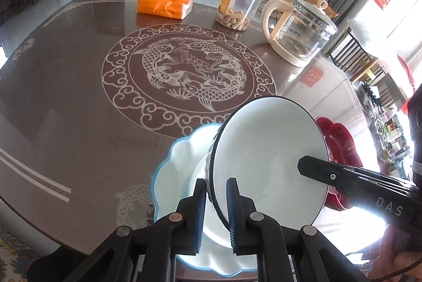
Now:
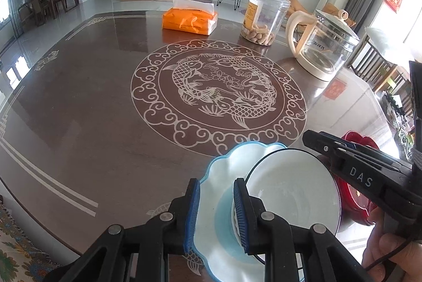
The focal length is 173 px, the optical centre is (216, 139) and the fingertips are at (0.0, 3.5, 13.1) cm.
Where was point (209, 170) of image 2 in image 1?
[171, 151]
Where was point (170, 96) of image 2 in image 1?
[139, 80]
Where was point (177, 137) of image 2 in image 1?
[144, 120]
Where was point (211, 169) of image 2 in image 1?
[173, 151]
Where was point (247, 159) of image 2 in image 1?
[210, 141]
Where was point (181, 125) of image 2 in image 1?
[149, 108]
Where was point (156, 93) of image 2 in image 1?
[125, 78]
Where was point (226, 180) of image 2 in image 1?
[189, 162]
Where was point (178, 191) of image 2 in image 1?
[145, 173]
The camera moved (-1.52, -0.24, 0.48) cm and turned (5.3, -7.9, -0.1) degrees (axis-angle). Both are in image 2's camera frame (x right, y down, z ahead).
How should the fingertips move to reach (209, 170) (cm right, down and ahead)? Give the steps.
Same point in image 1: (171, 151)
Lens distortion: too large to triangulate
Estimated depth ~ 17.7 cm
Right of the camera = (x - centre x) * depth / focal length = (209 - 216) * 17.7 / 173 = -0.7 cm
Down from the camera = (y - centre y) * depth / focal length = (170 - 139) * 17.7 / 173 = 3.2 cm
From the fingertips = (right, down, depth) - fingertips = (-0.7, 3.2, 17.7) - (0.0, 3.5, 13.1) = (-0.7, -0.3, 4.6) cm
Would closing now pinch that exact spot? no
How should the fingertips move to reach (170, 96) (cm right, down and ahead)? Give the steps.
Same point in image 1: (139, 80)
Lens distortion: too large to triangulate
Estimated depth ~ 28.3 cm
Right of the camera ~ -7.8 cm
Down from the camera ~ -7.3 cm
From the fingertips = (right, down, depth) - fingertips = (-7.8, -7.3, 28.3) - (0.0, 3.5, 13.1) = (-7.8, -10.8, 15.2) cm
Would closing now pinch that exact spot? no
